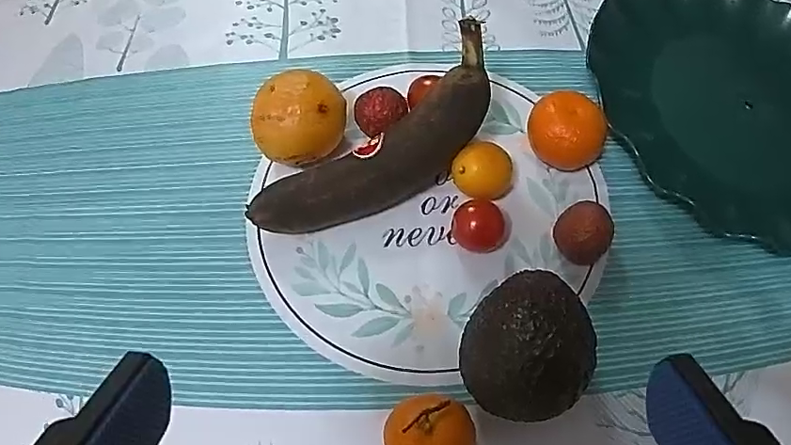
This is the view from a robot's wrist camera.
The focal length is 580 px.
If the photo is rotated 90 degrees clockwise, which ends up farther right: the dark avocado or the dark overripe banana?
the dark overripe banana
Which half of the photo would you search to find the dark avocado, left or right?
right
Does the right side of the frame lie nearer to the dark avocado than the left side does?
yes
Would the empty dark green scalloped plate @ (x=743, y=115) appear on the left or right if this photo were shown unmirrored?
right
